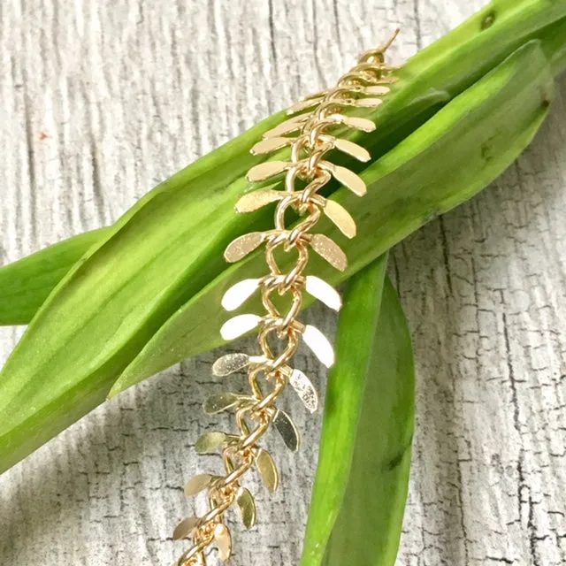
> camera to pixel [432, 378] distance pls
0.174 m
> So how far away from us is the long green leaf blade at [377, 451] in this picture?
0.152 m
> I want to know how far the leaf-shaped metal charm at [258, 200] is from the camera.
0.151 m
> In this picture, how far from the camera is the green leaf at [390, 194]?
0.160 m
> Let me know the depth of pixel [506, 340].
0.177 m
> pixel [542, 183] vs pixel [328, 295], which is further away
pixel [542, 183]
